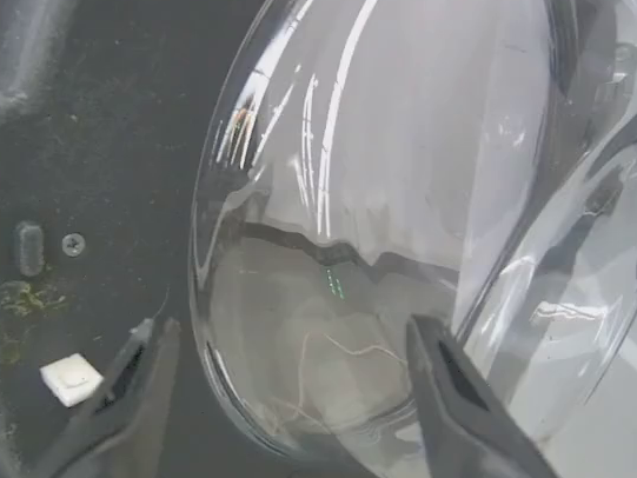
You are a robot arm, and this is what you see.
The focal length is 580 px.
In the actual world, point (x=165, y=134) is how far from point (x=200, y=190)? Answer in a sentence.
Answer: Measured in 3D, the distance from point (x=165, y=134) to point (x=200, y=190) is 1.0 inches.
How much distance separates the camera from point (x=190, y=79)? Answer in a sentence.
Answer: Judging by eye, point (x=190, y=79) is 8.0 inches from the camera.
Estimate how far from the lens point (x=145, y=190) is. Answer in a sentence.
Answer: The distance from the camera to point (x=145, y=190) is 8.0 inches.
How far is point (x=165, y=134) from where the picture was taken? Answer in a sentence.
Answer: From where the picture was taken, point (x=165, y=134) is about 8.0 inches away.
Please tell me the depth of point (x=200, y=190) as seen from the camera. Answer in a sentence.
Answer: The z-distance from the camera to point (x=200, y=190) is 8.6 inches.
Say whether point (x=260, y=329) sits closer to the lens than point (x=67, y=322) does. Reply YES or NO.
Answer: NO
